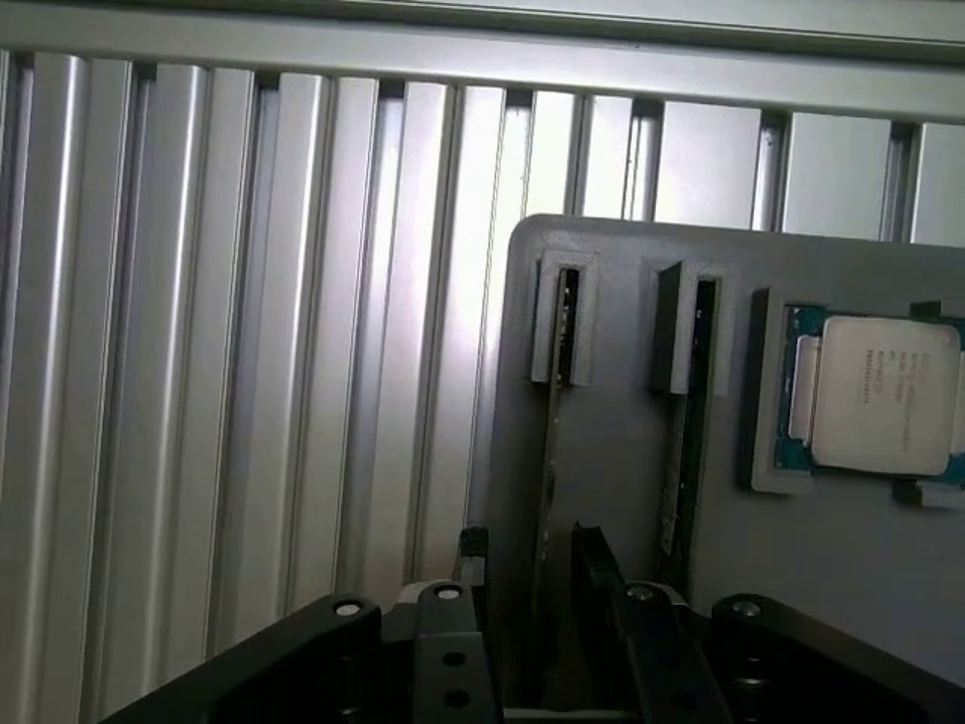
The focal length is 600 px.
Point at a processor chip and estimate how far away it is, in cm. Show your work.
Pixel: (885, 392)
Opposite edges: (877, 472), (893, 318)
Apparent size = √((893 - 877)² + (472 - 318)²) = 155 px
Real size ≈ 4.2 cm
Distance from the camera = focal length × real size / apparent size = 600 × 4.2 / 155 = 16.3 cm
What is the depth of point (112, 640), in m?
0.190
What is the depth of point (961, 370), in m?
0.161
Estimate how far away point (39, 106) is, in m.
0.189
